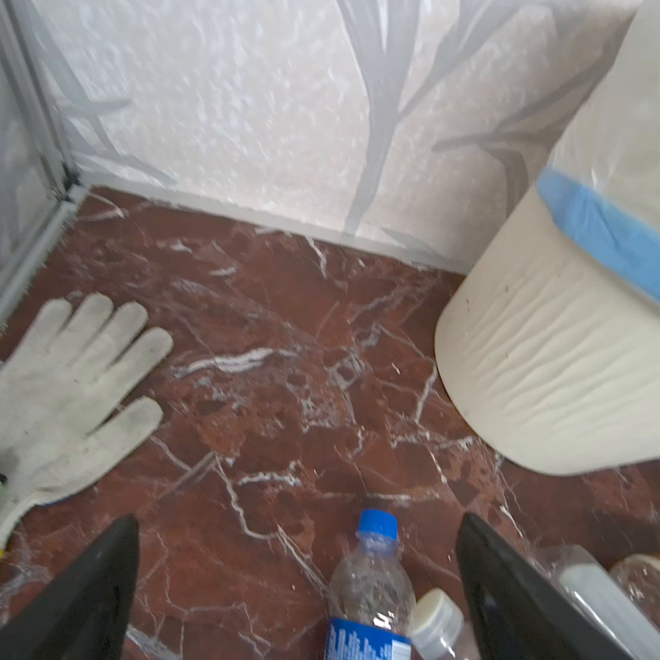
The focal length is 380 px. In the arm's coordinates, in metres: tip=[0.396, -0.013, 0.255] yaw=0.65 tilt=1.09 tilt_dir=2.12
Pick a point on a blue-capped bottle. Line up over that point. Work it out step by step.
Blue-capped bottle: at (372, 595)
Spot straight below the gripper: (233, 585)
Gap right in the image ≈ 0.091 m
Gap up in the image ≈ -0.008 m
Image right, in the arm's axes = (cos(yaw), sin(yaw)) = (cos(0.65), sin(0.65)) = (0.796, 0.605)
Image up, in the arm's axes = (-sin(yaw), cos(yaw)) = (-0.605, 0.796)
Move = gap right · image right + gap up · image up = 0.091 · (0.796, 0.605) + (-0.008) · (-0.605, 0.796) = (0.077, 0.049) m
New position = tip + move = (0.396, -0.013) + (0.077, 0.049) = (0.473, 0.036) m
Distance to move = √(0.077² + 0.049²) = 0.091 m
Lined up already (within 0.02 m)? 0.091 ≥ 0.02, so no
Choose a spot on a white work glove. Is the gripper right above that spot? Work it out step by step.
White work glove: at (35, 434)
Spot straight below the gripper: (233, 585)
Gap right in the image ≈ -0.170 m
Gap up in the image ≈ 0.097 m
Image right, in the arm's axes = (cos(yaw), sin(yaw)) = (cos(0.65), sin(0.65)) = (0.796, 0.605)
Image up, in the arm's axes = (-sin(yaw), cos(yaw)) = (-0.605, 0.796)
Move = gap right · image right + gap up · image up = -0.170 · (0.796, 0.605) + 0.097 · (-0.605, 0.796) = (-0.194, -0.026) m
New position = tip + move = (0.396, -0.013) + (-0.194, -0.026) = (0.202, -0.039) m
Distance to move = √((-0.194)² + (-0.026)²) = 0.196 m
Lined up (within 0.02 m)? 0.196 ≥ 0.02, so no
